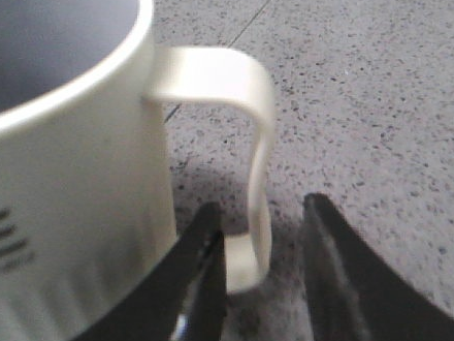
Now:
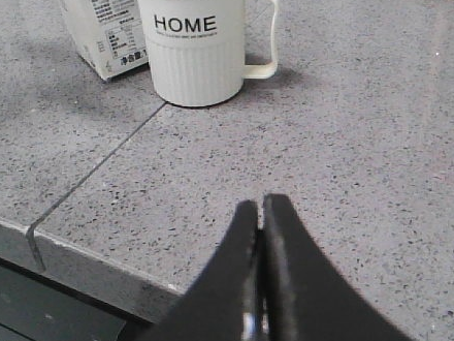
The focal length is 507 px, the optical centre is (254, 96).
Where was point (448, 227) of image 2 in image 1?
out of view
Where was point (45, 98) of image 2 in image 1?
out of view
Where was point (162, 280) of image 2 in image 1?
out of view
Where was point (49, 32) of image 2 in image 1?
out of view
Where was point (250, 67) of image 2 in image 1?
hidden
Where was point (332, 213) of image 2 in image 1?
out of view
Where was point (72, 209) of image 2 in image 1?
out of view
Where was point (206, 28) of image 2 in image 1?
out of view
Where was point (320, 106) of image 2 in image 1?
out of view
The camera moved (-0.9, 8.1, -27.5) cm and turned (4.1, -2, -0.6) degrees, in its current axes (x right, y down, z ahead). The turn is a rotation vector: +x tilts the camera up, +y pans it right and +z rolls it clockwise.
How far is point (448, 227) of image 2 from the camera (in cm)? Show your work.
Same point in image 1: out of view, so can't triangulate
Estimated depth ≈ 29.9 cm
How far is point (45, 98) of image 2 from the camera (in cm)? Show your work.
Same point in image 1: out of view, so can't triangulate
Estimated depth ≈ 41.5 cm
